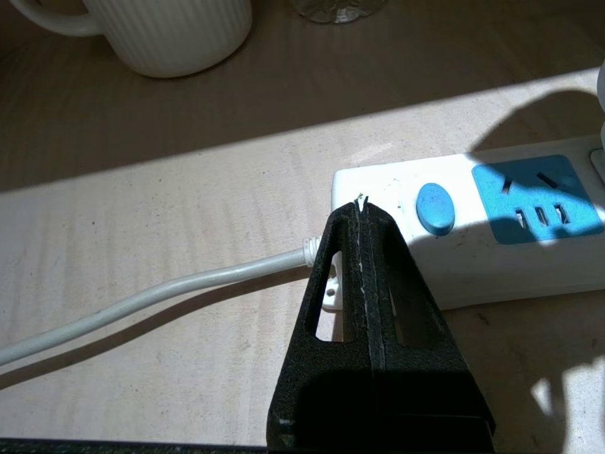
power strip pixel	[547, 252]
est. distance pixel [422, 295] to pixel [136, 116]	21.2 cm
